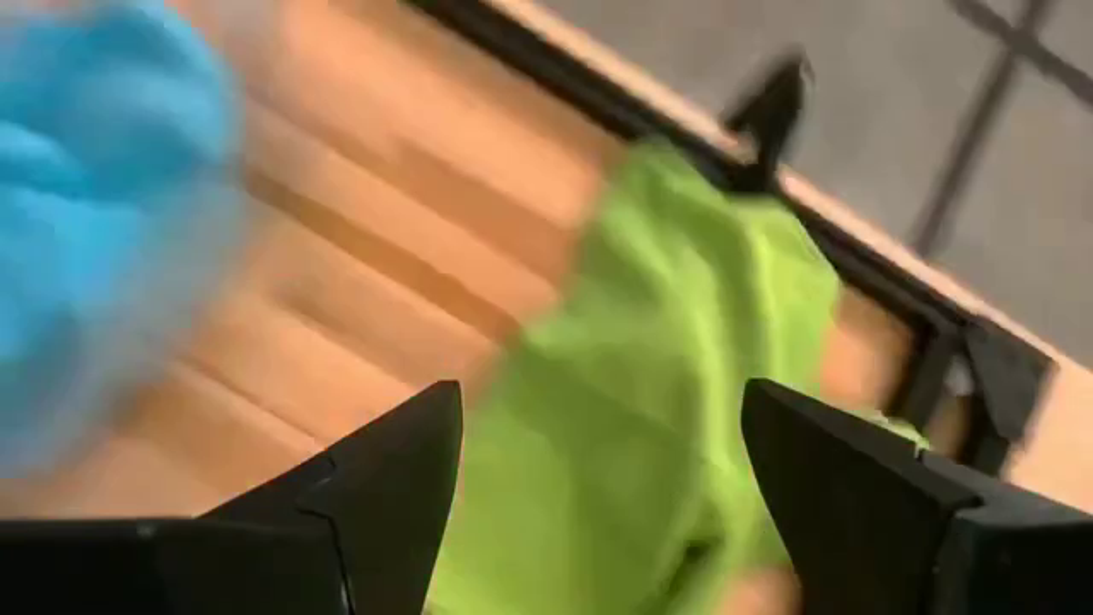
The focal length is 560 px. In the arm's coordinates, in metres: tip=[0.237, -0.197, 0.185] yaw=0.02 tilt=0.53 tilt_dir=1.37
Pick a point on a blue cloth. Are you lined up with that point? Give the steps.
Blue cloth: pixel (120, 122)
Where the gripper would land: (533, 396)
Gap right in the image ≈ -0.186 m
Gap up in the image ≈ 0.118 m
Image right, in the arm's axes = (cos(yaw), sin(yaw)) = (cos(0.02), sin(0.02)) = (1.000, 0.020)
Image up, in the arm's axes = (-sin(yaw), cos(yaw)) = (-0.020, 1.000)
Move = gap right * image right + gap up * image up = -0.186 * (1.000, 0.020) + 0.118 * (-0.020, 1.000) = (-0.188, 0.114) m
Goal = tip + move = (0.237, -0.197) + (-0.188, 0.114) = (0.049, -0.083) m
Length of the move = sqrt((-0.188)^2 + 0.114^2) = 0.220 m
Lined up (within 0.02 m)? 0.220 >= 0.02, so no
